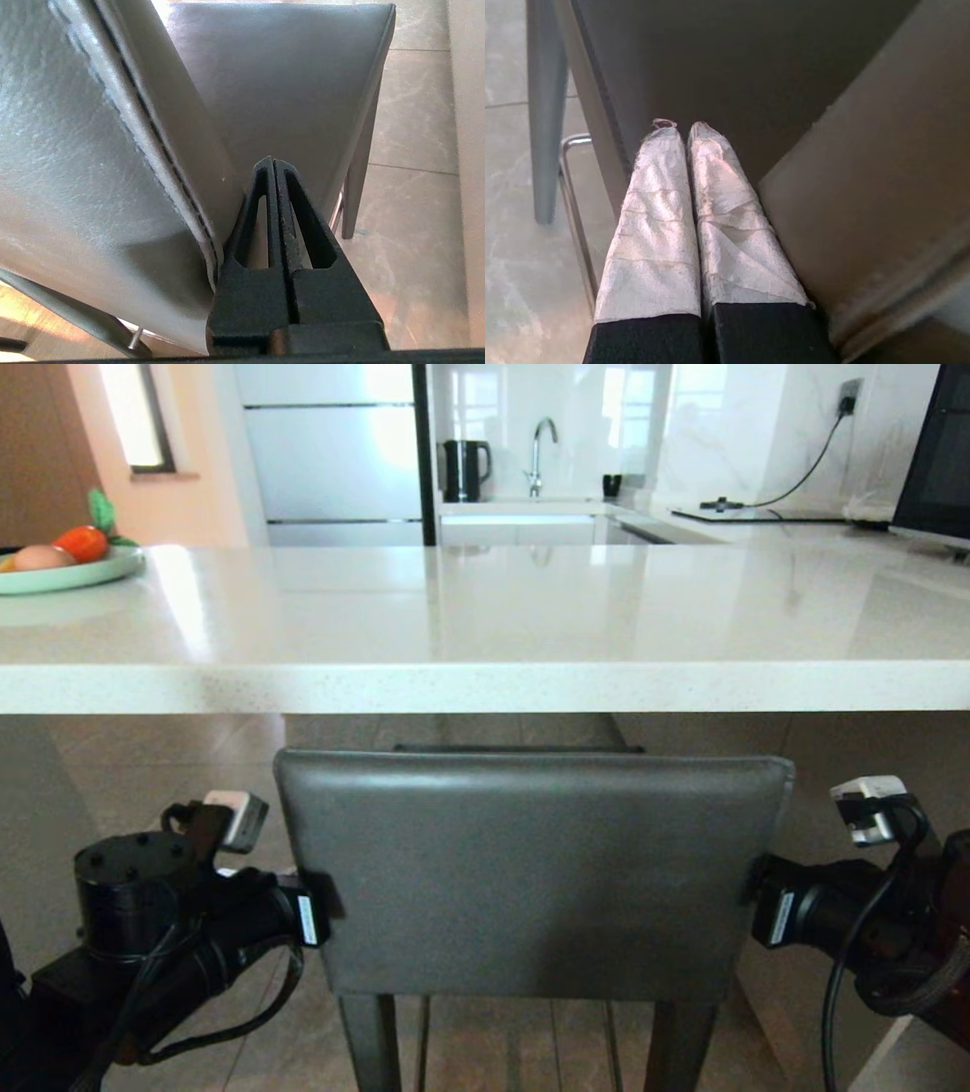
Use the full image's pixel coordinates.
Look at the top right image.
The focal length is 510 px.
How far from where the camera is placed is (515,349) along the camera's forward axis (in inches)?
26.53

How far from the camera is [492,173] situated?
807 millimetres

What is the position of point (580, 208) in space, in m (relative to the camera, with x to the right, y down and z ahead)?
(-0.248, 0.045, 0.832)

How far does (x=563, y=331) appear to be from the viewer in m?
0.712

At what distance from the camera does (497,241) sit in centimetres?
74.7

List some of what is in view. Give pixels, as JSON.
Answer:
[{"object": "stool leg", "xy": [546, 117]}]

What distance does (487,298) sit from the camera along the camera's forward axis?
2.283 ft

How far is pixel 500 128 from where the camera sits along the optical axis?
86.1 centimetres

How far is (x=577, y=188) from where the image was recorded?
848 millimetres

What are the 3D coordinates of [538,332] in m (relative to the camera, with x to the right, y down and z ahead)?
(-0.270, 0.217, 0.698)

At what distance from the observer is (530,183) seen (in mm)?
822
